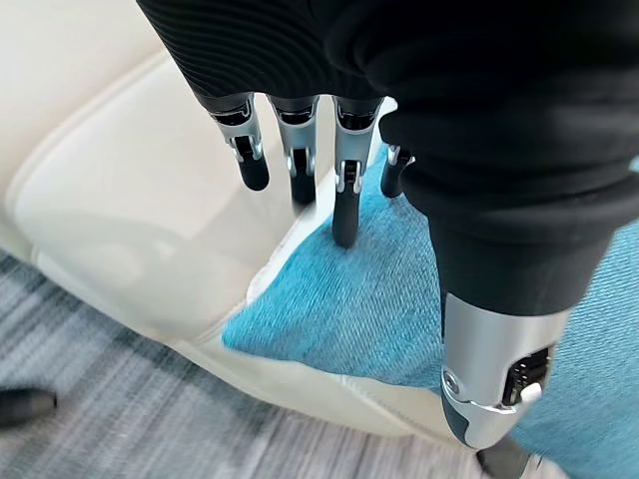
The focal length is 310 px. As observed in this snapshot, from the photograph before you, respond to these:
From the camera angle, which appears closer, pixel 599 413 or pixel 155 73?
pixel 599 413

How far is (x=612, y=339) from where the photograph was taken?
151mm

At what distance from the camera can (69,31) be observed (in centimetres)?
22.6

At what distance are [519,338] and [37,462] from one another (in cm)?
64.4

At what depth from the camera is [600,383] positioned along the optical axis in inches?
6.06

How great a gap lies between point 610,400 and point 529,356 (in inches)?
5.99

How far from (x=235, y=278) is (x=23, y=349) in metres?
0.426

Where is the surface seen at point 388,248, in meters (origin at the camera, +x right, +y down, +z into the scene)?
(0.034, -0.004, 0.164)

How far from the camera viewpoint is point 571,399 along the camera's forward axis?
6.28 inches

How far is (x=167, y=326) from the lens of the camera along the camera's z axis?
0.300m

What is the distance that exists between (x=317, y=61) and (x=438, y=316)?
0.122 meters

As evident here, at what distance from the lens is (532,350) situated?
6.2cm

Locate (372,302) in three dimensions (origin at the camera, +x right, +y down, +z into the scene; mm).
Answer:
(24, 23, 155)

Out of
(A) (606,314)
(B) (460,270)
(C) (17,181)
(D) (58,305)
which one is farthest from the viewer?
(D) (58,305)

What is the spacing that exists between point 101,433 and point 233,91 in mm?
601

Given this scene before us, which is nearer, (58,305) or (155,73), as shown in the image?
(155,73)

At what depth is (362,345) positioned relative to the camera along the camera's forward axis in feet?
0.499

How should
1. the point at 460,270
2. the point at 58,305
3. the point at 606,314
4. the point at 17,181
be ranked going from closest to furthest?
the point at 460,270 → the point at 606,314 → the point at 17,181 → the point at 58,305

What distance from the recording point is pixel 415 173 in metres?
0.061

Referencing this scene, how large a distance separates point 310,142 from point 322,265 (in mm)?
62

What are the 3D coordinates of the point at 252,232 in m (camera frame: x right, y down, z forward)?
(-0.066, -0.023, 0.281)

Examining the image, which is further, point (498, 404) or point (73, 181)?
point (73, 181)

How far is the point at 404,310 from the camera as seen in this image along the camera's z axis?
0.153 meters
